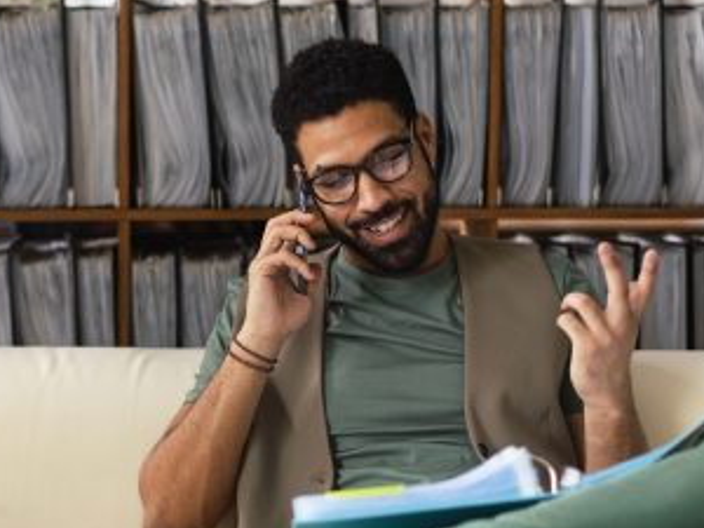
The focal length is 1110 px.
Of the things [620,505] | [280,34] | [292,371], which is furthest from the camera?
[280,34]

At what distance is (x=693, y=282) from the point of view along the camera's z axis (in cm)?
211

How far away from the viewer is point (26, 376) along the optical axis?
5.40 feet

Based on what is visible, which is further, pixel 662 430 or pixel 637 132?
pixel 637 132

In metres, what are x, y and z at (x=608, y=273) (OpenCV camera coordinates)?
(0.30, 0.01, 1.35)

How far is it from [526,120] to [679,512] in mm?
1154

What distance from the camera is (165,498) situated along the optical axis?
1447mm

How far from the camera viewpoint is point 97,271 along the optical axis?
204 centimetres

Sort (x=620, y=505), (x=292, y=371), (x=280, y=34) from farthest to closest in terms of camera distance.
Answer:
(x=280, y=34), (x=292, y=371), (x=620, y=505)

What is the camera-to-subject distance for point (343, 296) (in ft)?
5.28

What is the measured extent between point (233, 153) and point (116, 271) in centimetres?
31

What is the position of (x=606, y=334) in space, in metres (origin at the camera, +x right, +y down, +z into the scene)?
(0.31, 0.09, 1.37)

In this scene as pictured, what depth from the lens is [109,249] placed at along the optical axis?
2.07m

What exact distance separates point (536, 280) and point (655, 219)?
612 millimetres

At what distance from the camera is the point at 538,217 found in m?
2.05

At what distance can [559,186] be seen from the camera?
2.07 m

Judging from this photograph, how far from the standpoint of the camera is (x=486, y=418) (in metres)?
1.48

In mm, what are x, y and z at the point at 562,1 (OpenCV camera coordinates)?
(370, -465, 2047)

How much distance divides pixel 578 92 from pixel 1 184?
106cm

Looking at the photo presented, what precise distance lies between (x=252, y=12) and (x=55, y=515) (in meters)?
0.95

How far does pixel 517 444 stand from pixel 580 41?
87cm

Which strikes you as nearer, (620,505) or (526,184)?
(620,505)
